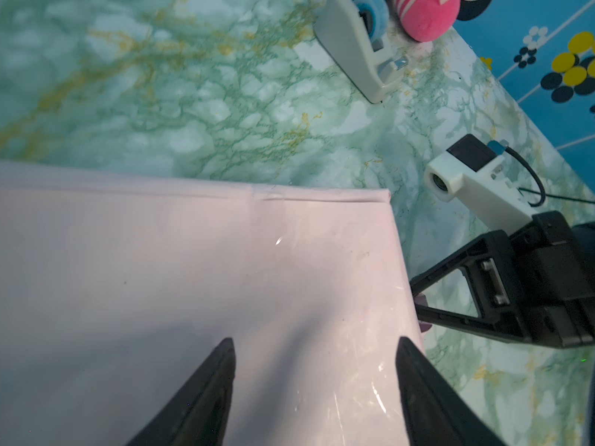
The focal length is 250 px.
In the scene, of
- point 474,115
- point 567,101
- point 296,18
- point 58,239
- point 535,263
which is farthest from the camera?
point 567,101

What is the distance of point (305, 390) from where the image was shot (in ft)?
0.40

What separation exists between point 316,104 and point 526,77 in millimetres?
436

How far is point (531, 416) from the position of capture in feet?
0.79

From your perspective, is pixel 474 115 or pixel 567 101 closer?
pixel 474 115

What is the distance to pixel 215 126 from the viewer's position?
22.1 cm

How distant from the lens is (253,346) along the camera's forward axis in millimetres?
122

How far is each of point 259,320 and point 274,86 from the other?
21.5cm

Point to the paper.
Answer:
(174, 278)

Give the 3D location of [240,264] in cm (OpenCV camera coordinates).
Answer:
(-2.8, 1.8, 12.8)

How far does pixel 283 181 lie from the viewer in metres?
0.23

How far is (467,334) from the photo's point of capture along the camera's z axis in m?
0.24

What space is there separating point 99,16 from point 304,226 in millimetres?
251

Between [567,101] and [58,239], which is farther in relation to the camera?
[567,101]

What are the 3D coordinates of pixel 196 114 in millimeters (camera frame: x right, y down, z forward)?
(-87, -89, 218)

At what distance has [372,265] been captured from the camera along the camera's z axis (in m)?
0.14

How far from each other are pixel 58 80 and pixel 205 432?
246 millimetres

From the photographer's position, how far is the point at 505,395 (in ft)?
0.78
